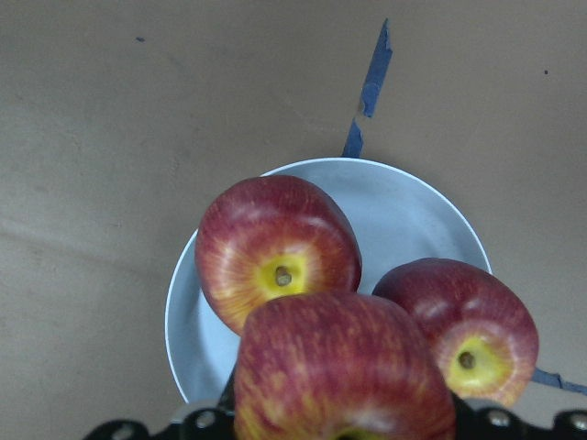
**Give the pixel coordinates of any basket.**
I can't see the basket here.

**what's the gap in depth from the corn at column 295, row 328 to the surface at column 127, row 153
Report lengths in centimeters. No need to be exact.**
I can't find the corn in this picture.

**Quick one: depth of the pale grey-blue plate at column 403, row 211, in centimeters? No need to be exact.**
It's roughly 24 centimetres from the lens.

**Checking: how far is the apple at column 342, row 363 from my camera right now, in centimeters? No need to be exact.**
Roughly 10 centimetres.

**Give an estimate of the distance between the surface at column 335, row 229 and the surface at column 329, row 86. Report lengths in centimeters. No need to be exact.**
Just about 10 centimetres.

